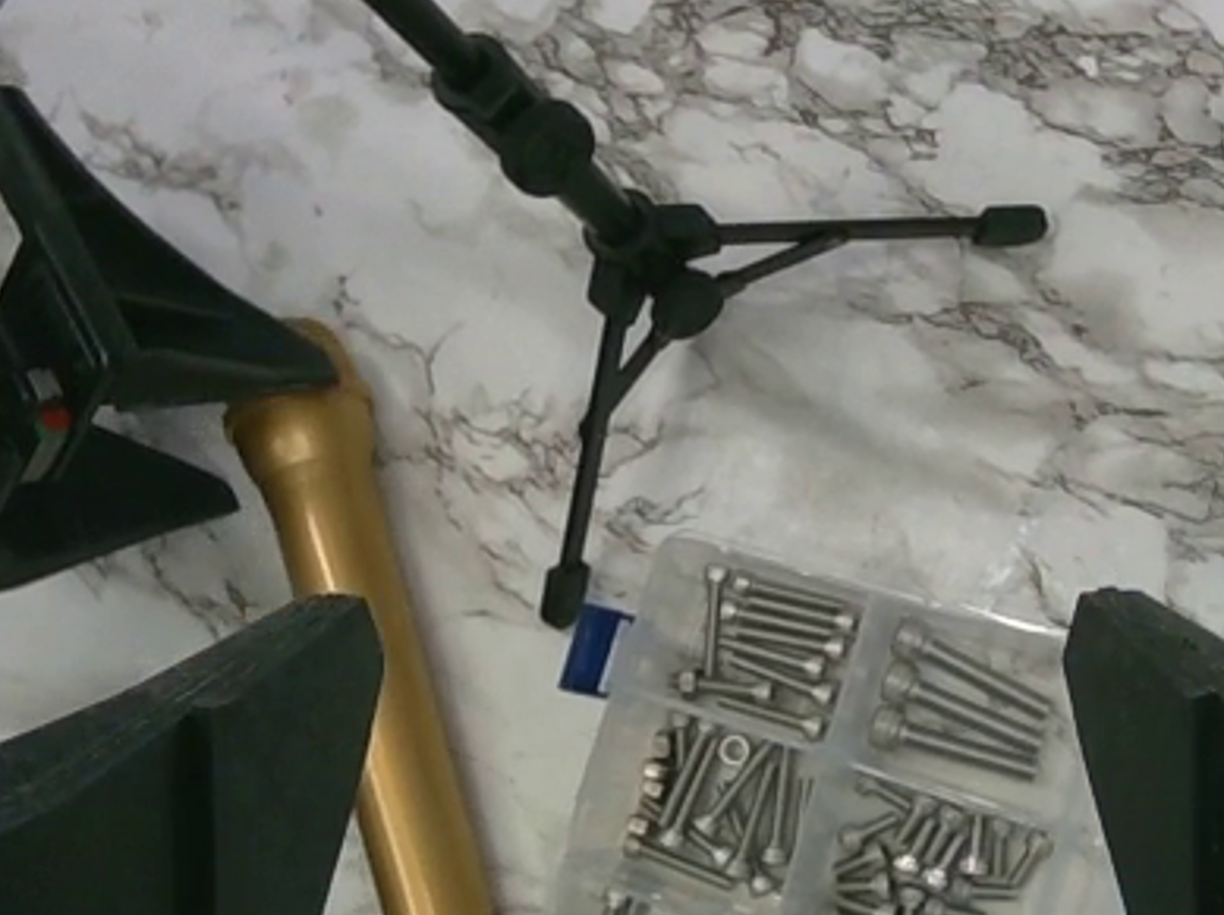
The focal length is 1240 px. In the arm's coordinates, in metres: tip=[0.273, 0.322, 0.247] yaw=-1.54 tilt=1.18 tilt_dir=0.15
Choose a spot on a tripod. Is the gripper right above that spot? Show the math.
Tripod: at (646, 243)
Spot straight below the gripper: (967, 747)
Offset right in the picture ≈ -0.072 m
Offset up in the picture ≈ 0.136 m
Picture right, in the arm's axes = (cos(yaw), sin(yaw)) = (cos(-1.54), sin(-1.54)) = (0.031, -1.000)
Picture up, in the arm's axes = (-sin(yaw), cos(yaw)) = (1.000, 0.031)
Move = offset right · picture right + offset up · picture up = -0.072 · (0.031, -1.000) + 0.136 · (1.000, 0.031) = (0.134, 0.076) m
Goal = tip + move = (0.273, 0.322) + (0.134, 0.076) = (0.407, 0.398) m
Distance to move = √(0.134² + 0.076²) = 0.154 m
Lined up (within 0.02 m)? 0.154 ≥ 0.02, so no
